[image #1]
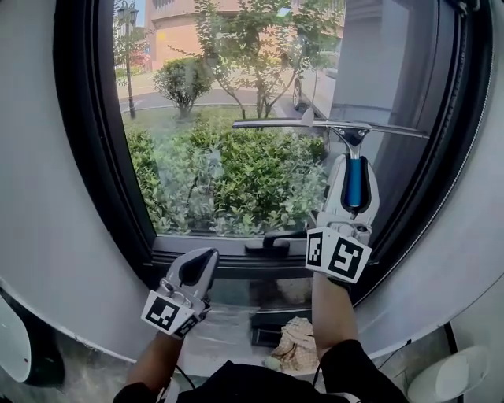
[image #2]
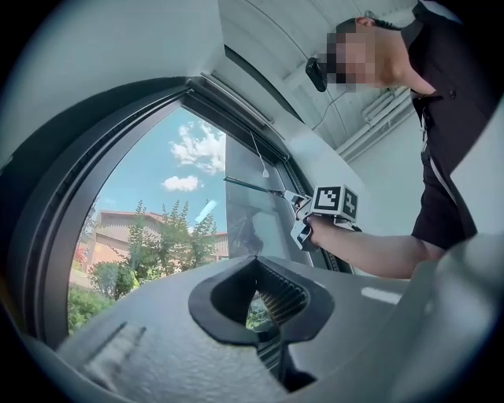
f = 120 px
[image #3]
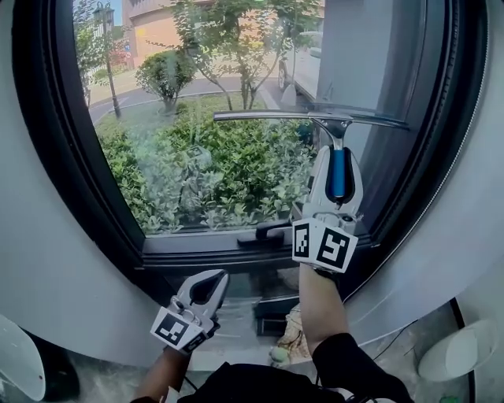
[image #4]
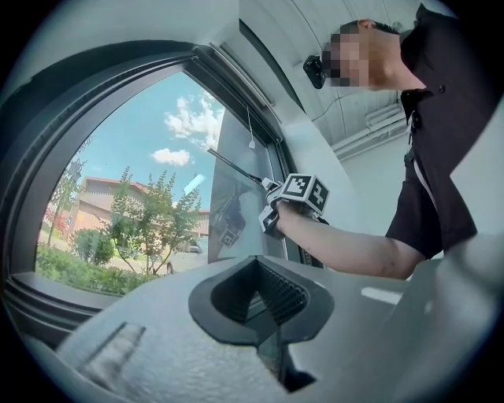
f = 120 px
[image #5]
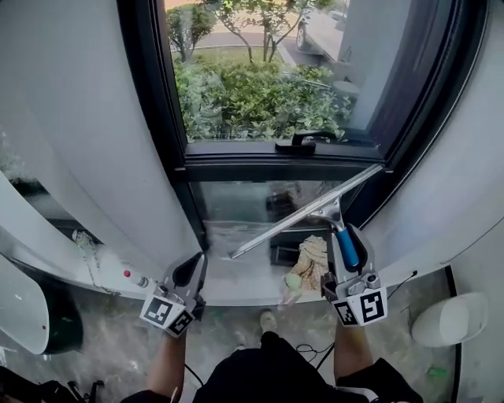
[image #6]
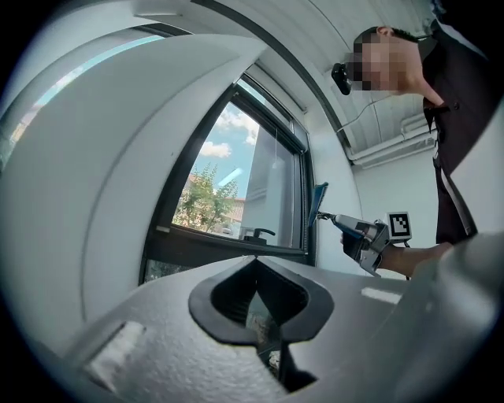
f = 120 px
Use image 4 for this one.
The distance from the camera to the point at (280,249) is 50.0cm.
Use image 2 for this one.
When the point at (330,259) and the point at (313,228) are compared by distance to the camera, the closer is the point at (313,228).
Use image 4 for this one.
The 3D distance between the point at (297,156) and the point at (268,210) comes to 54.7cm.
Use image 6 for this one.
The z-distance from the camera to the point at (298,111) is 99.7cm.
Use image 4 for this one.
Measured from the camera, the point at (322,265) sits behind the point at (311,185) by 19.4cm.
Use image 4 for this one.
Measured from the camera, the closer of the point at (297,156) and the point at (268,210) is the point at (268,210).
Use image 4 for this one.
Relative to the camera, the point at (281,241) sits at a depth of 50.7cm.
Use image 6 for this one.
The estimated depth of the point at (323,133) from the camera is 85.9cm.
